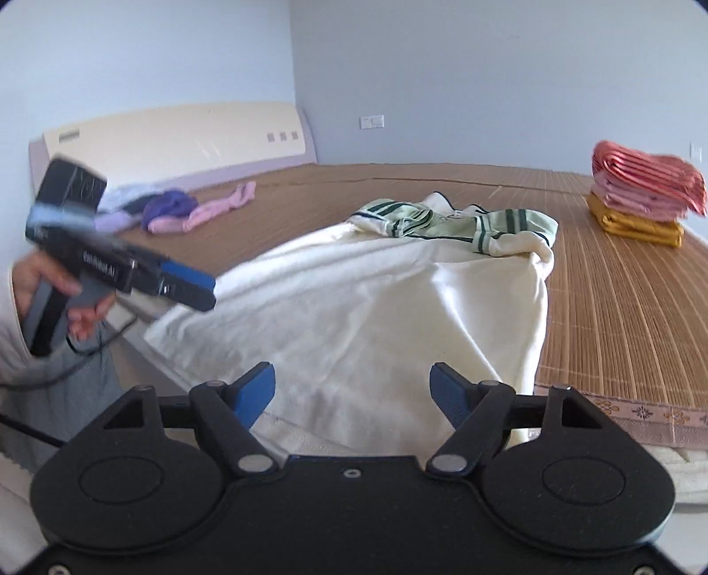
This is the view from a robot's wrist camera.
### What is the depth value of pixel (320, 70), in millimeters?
Pixel (320, 70) sits about 1912mm away.

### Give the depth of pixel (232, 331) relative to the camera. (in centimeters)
Its depth is about 27.8cm.

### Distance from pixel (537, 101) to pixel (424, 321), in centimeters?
Estimated: 176.7cm.

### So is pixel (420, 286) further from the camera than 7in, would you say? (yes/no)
yes

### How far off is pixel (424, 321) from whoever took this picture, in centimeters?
About 25.4cm from the camera.

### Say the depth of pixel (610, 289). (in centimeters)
Around 26.8cm.

